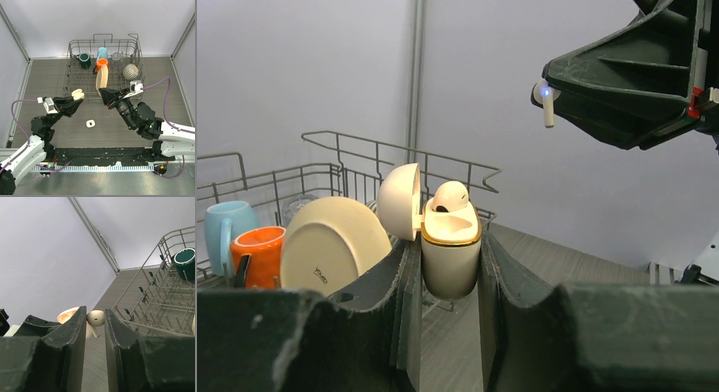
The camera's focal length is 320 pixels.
[request] Pixel (384,301) and the open charging case at (451,245): distance in centimeters?
[reply] 4.5
[request] So how far away from us is the open charging case at (451,245) in this picture in centimeters?
[reply] 11.0
[request] How far is pixel (384,301) from me, looking through this camera in centimeters?
[reply] 6.8
[request] How far does the camera sit from pixel (670,102) in centimeters?
[reply] 17.5
[request] What's the camera's distance to pixel (279,253) in centimeters?
[reply] 45.3
[request] Depth comparison between pixel (603,99) and pixel (699,291): which is farther?
[reply] pixel (603,99)
